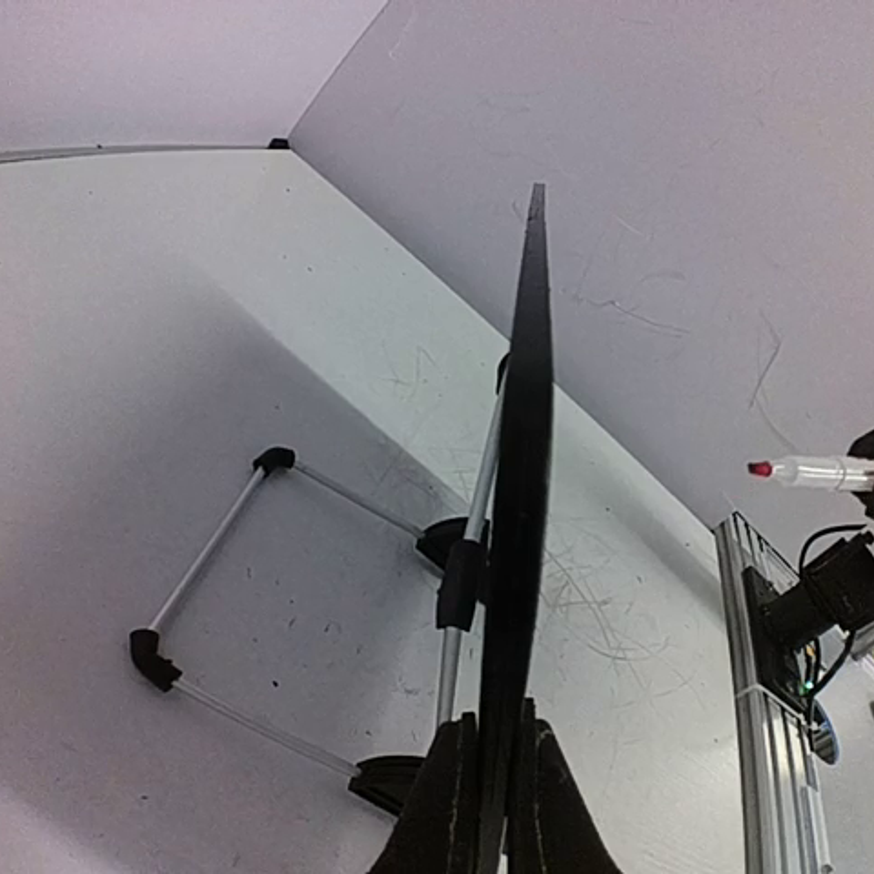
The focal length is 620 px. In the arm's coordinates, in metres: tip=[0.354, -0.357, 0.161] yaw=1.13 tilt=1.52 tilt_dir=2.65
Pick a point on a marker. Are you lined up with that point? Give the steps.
Marker: at (836, 472)
Spot straight below the gripper: below the picture
Offset right in the picture: about 0.075 m
Offset up in the picture: about 0.076 m
Picture right, in the arm's axes = (cos(yaw), sin(yaw)) = (cos(1.13), sin(1.13)) = (0.427, 0.904)
Picture up, in the arm's axes = (-sin(yaw), cos(yaw)) = (-0.904, 0.427)
Move = offset right * picture right + offset up * picture up = 0.075 * (0.427, 0.904) + 0.076 * (-0.904, 0.427) = (-0.037, 0.100) m
New position = tip + move = (0.354, -0.357) + (-0.037, 0.100) = (0.317, -0.257) m
Length of the move = sqrt((-0.037)^2 + 0.100^2) = 0.107 m
Lined up (within 0.02 m)? 0.107 >= 0.02, so no
